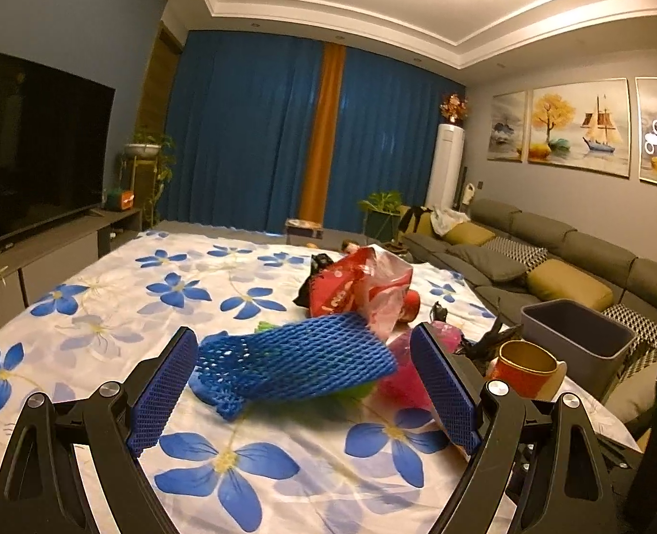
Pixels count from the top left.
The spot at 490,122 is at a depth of 2.77 m.
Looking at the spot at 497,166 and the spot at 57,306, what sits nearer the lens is the spot at 57,306.
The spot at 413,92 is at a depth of 3.11 m.
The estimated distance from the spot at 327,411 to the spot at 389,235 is 1.35 m.
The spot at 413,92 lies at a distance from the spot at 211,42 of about 2.57 m.
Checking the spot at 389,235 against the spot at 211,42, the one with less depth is the spot at 389,235.
